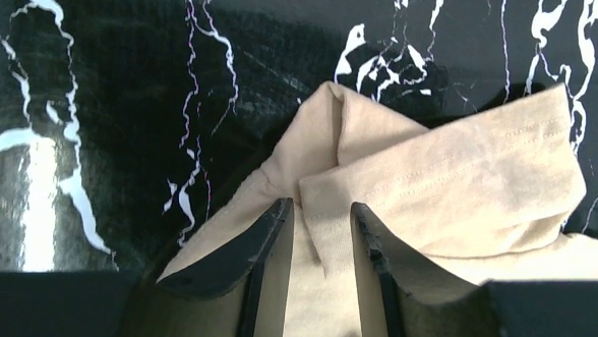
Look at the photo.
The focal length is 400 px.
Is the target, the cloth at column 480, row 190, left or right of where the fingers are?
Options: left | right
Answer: right
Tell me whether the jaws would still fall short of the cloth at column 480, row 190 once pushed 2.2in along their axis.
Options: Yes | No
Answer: No
